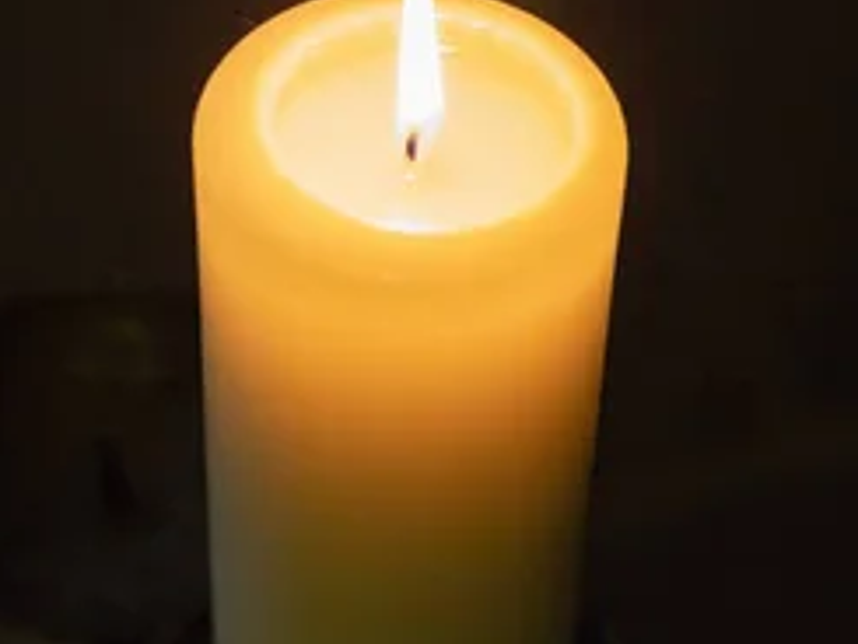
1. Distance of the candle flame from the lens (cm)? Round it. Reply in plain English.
The camera is 67 cm from the candle flame.
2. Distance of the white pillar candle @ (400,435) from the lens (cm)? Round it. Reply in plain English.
The camera is 67 cm from the white pillar candle @ (400,435).
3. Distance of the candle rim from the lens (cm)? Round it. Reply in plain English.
The camera is 65 cm from the candle rim.
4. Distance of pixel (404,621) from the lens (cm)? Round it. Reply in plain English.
The camera is 70 cm from pixel (404,621).
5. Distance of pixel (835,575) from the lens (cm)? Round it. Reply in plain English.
The camera is 88 cm from pixel (835,575).
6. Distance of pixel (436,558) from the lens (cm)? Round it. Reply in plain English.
The camera is 69 cm from pixel (436,558).
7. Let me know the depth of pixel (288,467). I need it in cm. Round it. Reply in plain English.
Roughly 68 cm.
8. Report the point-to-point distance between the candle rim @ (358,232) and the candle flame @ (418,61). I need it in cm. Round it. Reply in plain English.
Straight line: 4 cm.
